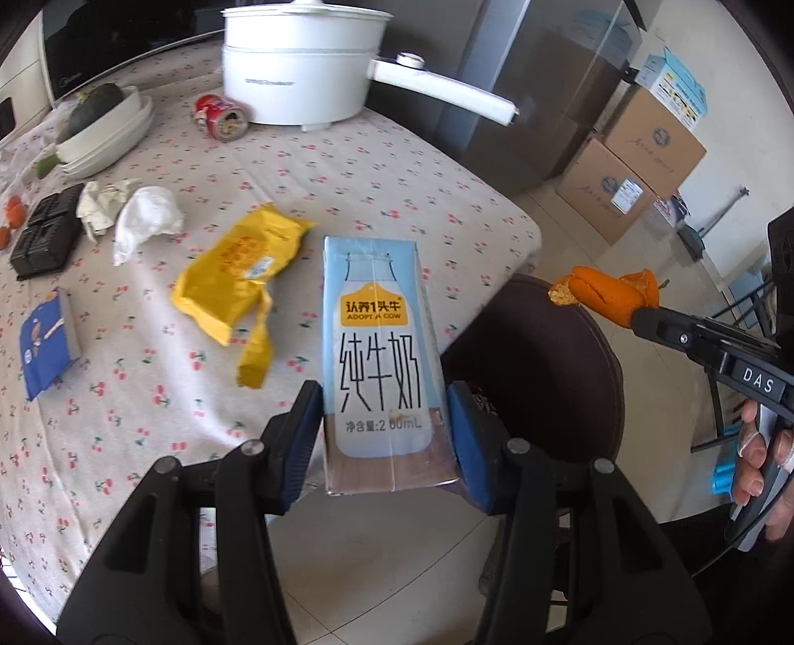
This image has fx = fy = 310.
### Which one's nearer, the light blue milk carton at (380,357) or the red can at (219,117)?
light blue milk carton

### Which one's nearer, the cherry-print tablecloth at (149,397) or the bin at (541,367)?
cherry-print tablecloth

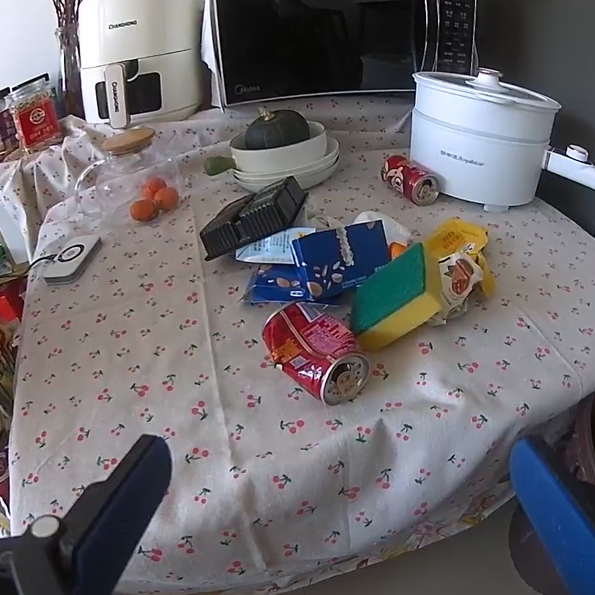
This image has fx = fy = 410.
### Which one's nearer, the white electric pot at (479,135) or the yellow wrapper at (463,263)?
yellow wrapper

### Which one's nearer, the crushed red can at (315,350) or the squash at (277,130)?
crushed red can

